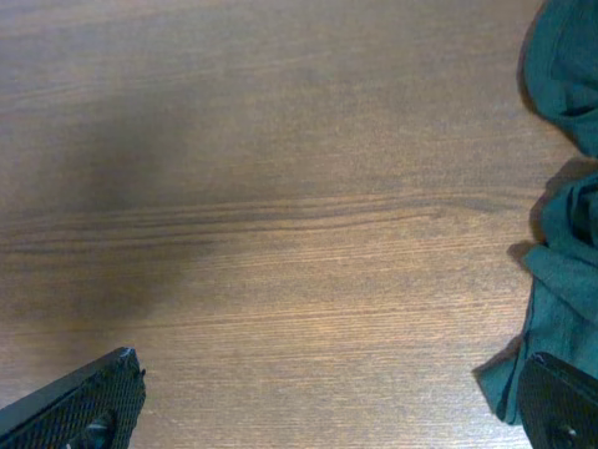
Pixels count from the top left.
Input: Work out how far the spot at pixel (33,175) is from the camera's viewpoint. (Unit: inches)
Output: ~16.5 inches
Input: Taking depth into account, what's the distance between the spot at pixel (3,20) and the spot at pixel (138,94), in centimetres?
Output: ~23.2 centimetres
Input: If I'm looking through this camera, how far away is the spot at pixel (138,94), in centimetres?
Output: ~43.1 centimetres
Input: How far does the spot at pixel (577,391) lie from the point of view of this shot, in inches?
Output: ~2.8 inches
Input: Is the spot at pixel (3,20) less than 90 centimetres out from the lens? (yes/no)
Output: yes
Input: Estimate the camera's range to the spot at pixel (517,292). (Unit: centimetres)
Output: ~29.3 centimetres
